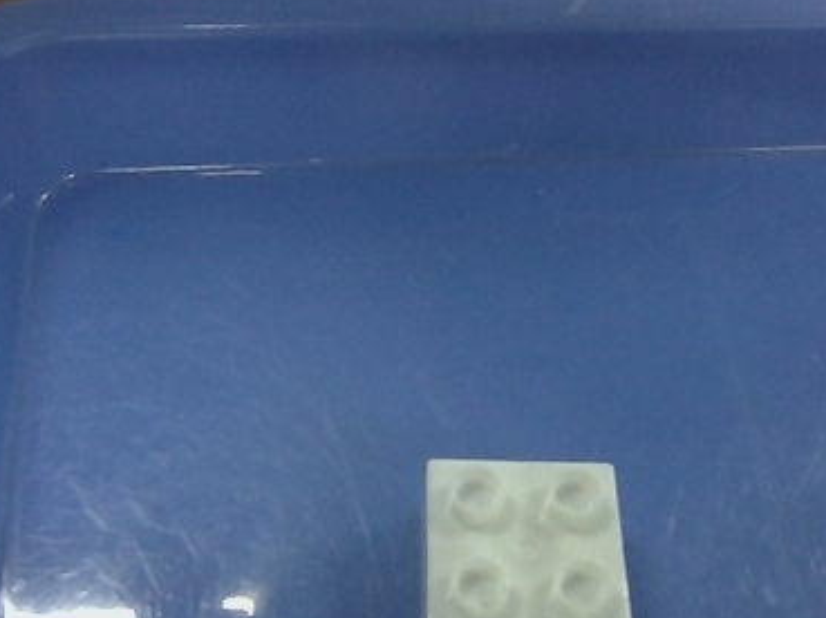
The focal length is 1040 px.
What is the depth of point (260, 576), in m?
0.183
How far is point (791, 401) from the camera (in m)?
0.211
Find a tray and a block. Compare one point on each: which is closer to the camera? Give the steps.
Tray: at (193, 265), depth: about 21.9 cm
Block: at (527, 536), depth: about 16.8 cm
Depths: 16.8 < 21.9
Closer to the camera: block
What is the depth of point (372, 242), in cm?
22.6
